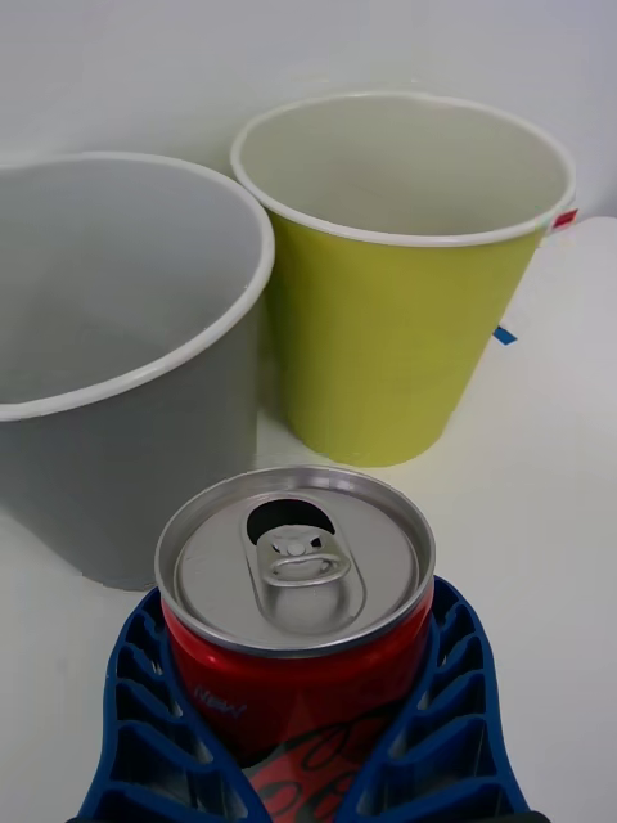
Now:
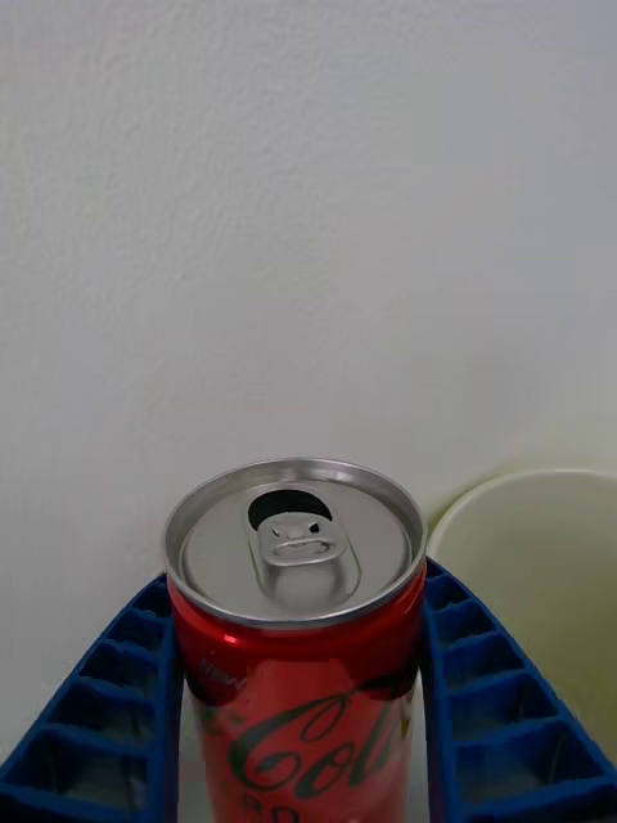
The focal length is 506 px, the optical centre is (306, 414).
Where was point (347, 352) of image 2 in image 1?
out of view
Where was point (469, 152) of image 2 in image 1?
out of view
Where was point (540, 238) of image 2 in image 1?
out of view
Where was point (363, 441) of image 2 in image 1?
out of view
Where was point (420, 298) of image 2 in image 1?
out of view
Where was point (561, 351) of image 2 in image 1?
out of view
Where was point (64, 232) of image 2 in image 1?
out of view
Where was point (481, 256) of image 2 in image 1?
out of view
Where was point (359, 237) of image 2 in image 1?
out of view
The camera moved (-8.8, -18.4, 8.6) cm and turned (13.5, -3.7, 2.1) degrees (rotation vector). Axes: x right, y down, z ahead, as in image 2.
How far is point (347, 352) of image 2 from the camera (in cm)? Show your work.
Match in image 1: out of view, so can't triangulate
Depth ~ 22.5 cm
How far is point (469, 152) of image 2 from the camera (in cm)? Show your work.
Match in image 1: out of view, so can't triangulate
Depth ~ 21.6 cm
